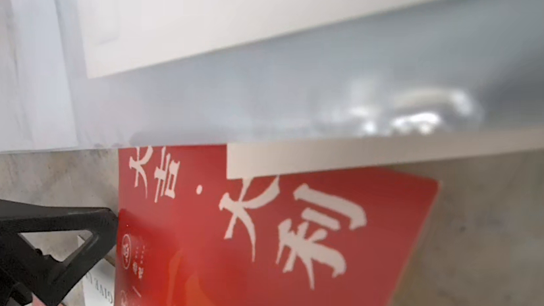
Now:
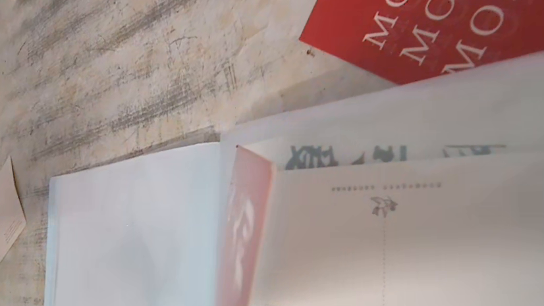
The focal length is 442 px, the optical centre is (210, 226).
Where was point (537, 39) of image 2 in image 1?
out of view
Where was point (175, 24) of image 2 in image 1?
out of view
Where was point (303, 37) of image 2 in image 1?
out of view
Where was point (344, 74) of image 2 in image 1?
out of view
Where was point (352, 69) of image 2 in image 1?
out of view
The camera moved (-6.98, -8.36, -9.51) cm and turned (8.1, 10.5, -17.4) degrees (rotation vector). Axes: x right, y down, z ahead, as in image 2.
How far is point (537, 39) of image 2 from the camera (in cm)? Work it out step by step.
In image 1: out of view, so can't triangulate
Estimated depth ≈ 18.0 cm
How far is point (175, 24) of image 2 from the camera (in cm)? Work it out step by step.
In image 1: out of view, so can't triangulate
Estimated depth ≈ 33.2 cm
